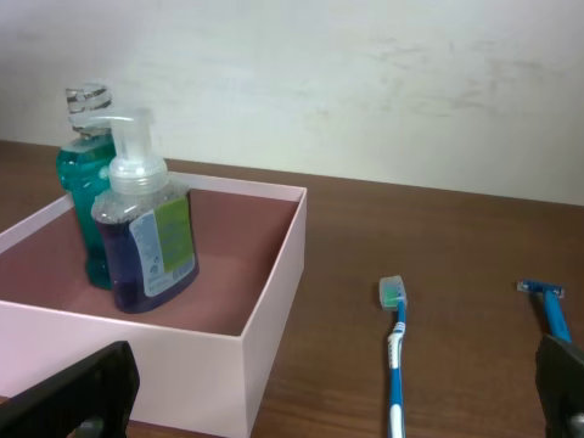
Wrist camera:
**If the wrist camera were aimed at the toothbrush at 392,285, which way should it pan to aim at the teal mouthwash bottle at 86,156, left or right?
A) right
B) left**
B)

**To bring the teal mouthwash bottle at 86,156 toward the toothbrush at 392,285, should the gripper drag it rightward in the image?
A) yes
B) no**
A)

